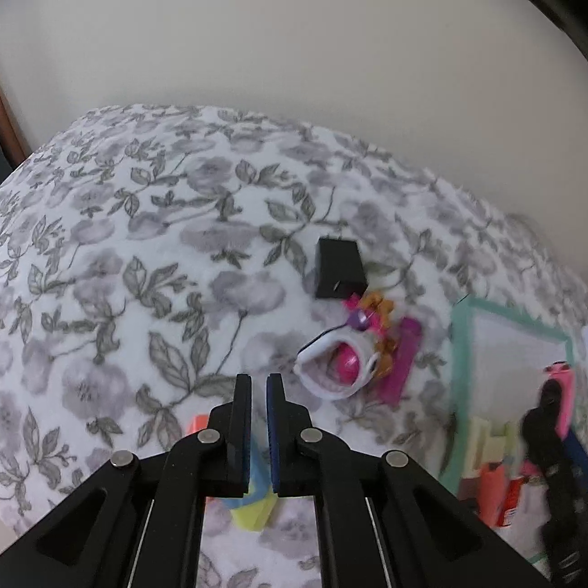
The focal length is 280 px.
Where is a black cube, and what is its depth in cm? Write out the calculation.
Location: (339, 269)
Edge pixels: (314, 268), (365, 269)
Span in pixels = sqrt((365 - 314)^2 + (269 - 268)^2) = 51 px
Physical span ≈ 4.4 cm
Distance from the camera = focal length * physical span / span in pixels = 280 * 4.4 / 51 = 24.2 cm
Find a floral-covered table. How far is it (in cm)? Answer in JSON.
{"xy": [86, 253], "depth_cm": 27.0}
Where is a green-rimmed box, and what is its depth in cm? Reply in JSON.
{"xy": [467, 362], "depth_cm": 18.6}
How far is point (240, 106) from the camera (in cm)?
41.8
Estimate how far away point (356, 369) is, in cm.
18.9
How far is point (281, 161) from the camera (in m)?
0.331
